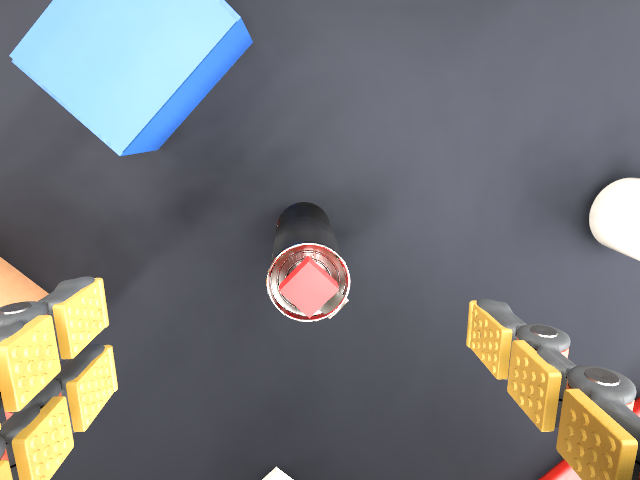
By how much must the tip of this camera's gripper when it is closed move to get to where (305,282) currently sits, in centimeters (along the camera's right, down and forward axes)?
(0.3, -1.3, 4.1)

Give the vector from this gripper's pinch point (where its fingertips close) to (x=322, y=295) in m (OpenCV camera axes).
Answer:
(0.011, -0.006, 0.044)

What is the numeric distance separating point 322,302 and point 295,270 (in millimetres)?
20

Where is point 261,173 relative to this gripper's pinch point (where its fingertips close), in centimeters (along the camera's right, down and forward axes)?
(-3.2, -8.1, 15.6)

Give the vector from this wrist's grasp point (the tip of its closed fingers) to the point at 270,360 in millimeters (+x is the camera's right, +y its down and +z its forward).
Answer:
(-30, 65, 193)

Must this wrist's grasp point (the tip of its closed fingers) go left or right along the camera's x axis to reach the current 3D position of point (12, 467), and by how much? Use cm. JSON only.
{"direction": "left", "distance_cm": 7.1}

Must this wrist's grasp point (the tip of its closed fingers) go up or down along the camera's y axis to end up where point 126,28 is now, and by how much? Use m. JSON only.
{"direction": "up", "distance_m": 0.141}

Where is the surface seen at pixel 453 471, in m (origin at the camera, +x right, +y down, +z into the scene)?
(0.120, 0.208, 0.396)

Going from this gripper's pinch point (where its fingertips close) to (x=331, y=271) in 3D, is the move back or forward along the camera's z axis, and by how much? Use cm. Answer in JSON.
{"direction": "forward", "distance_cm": 5.5}

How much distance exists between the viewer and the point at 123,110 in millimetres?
237

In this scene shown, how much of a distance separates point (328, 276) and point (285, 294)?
0.074 ft

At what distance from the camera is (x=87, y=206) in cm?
32.0

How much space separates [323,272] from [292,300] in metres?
0.02

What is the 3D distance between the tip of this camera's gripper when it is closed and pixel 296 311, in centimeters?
5.9

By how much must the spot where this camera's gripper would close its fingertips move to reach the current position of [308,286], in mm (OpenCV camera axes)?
(5, -11, 42)

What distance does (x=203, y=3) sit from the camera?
226 mm

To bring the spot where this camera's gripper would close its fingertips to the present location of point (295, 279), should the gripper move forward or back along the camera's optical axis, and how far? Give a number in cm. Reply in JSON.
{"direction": "forward", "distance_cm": 4.1}

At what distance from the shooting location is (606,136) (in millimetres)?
328

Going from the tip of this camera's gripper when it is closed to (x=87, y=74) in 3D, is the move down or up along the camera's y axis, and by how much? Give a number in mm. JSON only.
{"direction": "up", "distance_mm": 119}

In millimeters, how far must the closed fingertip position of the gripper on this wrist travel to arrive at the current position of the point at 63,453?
80
